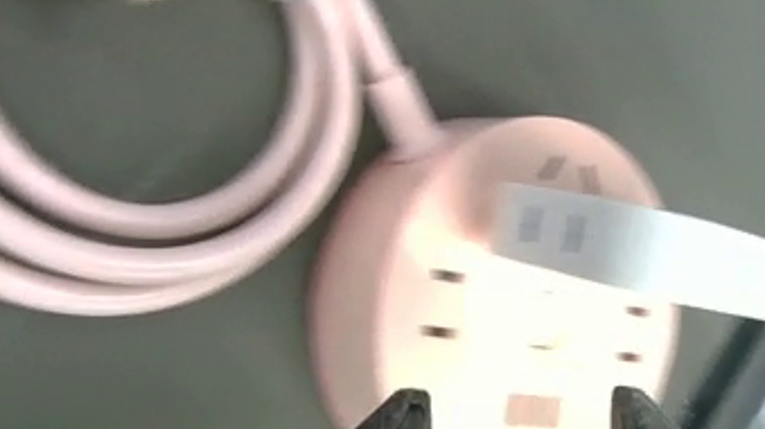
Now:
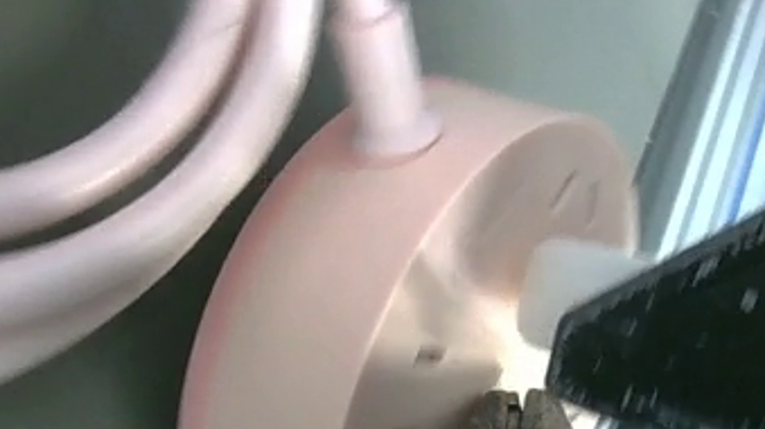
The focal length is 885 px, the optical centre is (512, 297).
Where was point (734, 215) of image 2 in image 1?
out of view
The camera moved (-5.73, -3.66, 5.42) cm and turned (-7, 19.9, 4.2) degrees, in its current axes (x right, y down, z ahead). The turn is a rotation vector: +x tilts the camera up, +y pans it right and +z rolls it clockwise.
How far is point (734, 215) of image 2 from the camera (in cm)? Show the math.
In image 1: out of view, so can't triangulate
Depth: about 40.7 cm
